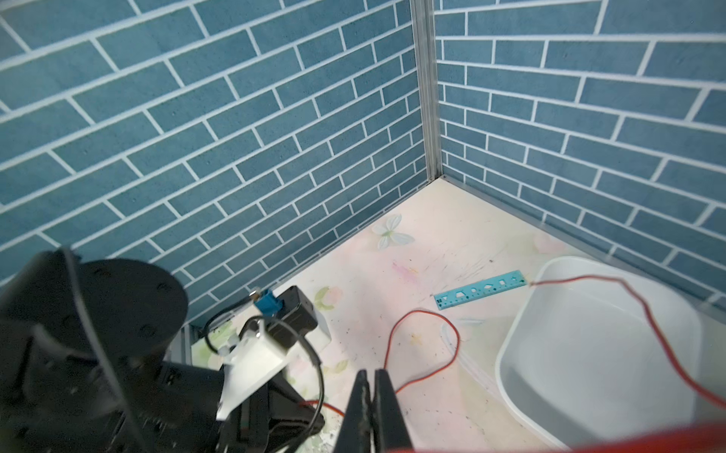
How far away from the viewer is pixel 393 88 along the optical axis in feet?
1.911

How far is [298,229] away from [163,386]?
0.465 metres

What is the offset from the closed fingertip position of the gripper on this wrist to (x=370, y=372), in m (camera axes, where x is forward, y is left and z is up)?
(0.321, -0.003, -0.156)

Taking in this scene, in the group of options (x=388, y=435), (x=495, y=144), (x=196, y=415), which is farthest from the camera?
(x=495, y=144)

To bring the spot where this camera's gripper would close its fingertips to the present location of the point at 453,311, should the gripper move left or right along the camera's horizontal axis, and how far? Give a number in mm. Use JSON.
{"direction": "right", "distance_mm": 150}

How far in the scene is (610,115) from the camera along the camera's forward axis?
365 mm

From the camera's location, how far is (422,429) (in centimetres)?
34.9

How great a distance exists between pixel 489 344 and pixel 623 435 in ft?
0.527

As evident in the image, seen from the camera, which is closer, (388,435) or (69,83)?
(388,435)

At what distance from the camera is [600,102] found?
36.7cm

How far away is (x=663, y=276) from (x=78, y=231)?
935 millimetres

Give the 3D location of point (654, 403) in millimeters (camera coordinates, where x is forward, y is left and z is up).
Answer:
(306, -344, -188)

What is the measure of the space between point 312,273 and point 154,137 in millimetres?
359

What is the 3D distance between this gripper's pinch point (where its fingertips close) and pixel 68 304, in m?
0.141

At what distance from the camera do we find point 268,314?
0.187 meters

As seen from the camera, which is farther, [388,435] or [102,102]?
[102,102]

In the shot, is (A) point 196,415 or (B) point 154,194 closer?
(A) point 196,415

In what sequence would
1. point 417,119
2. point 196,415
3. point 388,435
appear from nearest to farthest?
point 388,435
point 196,415
point 417,119

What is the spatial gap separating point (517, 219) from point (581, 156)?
15.8cm

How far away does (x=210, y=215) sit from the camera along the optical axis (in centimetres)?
49.5

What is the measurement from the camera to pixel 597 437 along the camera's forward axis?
0.982 ft

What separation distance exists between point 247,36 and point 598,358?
26.80 inches

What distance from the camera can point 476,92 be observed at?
0.530 metres

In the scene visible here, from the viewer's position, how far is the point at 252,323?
0.619 feet

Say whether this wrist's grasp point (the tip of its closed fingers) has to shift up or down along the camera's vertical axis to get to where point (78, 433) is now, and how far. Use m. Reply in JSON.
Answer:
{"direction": "down", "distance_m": 0.054}

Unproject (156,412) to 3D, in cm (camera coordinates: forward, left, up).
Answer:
(16.3, 13.6, -10.5)

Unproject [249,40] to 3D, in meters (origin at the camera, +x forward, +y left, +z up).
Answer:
(0.406, 0.190, 0.293)
